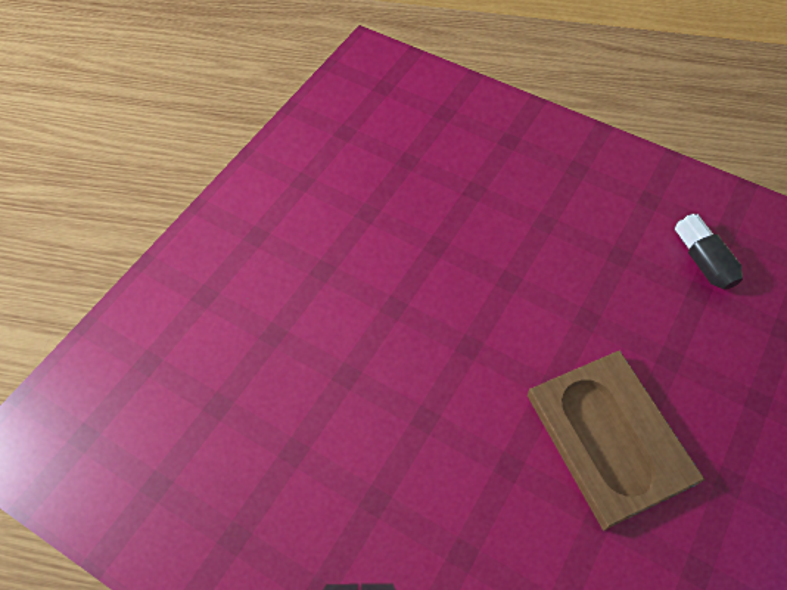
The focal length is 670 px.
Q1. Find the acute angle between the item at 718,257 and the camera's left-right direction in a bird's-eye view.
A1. roughly 69 deg

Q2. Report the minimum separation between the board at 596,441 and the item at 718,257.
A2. roughly 2.6 inches

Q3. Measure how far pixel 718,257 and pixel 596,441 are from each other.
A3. roughly 4.5 inches

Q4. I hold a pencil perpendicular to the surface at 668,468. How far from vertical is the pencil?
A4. roughly 0 deg

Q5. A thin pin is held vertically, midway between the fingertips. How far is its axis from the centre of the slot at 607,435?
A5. roughly 4.9 inches

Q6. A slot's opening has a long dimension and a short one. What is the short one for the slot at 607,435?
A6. roughly 0.9 inches

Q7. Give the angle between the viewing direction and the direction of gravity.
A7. roughly 30 deg

